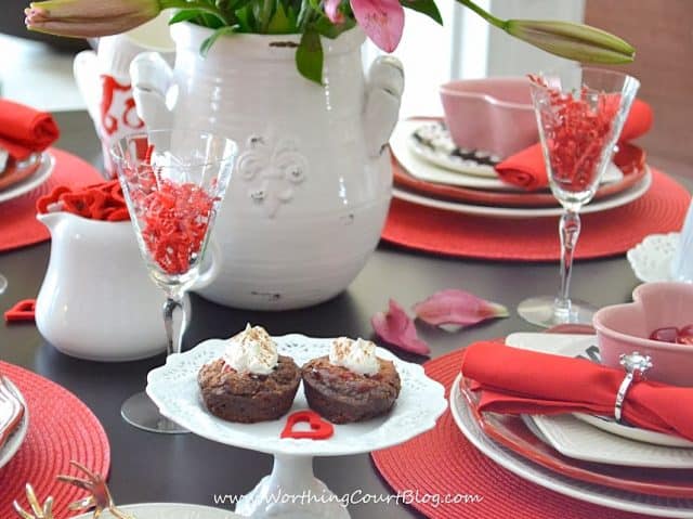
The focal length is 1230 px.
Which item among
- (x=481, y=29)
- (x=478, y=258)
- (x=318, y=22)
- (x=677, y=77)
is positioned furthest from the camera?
(x=677, y=77)

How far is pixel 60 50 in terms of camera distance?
186 inches

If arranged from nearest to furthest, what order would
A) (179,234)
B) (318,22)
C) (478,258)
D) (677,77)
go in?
1. (179,234)
2. (318,22)
3. (478,258)
4. (677,77)

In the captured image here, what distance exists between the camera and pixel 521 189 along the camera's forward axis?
1.44m

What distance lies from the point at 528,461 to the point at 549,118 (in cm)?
40

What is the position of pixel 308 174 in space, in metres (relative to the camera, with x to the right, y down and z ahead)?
(-0.04, -0.08, 1.13)

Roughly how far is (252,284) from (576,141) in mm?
335

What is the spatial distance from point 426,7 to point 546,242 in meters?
0.41

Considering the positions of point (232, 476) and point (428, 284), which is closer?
point (232, 476)

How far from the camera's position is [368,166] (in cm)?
117

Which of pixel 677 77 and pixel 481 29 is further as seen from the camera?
pixel 677 77

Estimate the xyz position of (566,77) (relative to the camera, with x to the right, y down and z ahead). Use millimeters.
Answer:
(221, -182, 1230)

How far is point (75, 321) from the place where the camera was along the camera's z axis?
1076mm

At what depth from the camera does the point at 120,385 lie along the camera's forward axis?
105 cm

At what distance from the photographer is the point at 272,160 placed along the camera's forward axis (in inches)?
44.3

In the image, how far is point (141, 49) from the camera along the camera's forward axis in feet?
4.66

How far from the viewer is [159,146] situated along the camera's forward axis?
108 centimetres

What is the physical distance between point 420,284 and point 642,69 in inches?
92.9

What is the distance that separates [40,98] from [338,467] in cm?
347

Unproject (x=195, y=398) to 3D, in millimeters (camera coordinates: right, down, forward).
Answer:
(-102, 93, 828)

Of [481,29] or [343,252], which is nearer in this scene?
[343,252]

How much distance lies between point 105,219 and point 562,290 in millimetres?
457

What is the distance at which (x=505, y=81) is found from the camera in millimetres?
1602
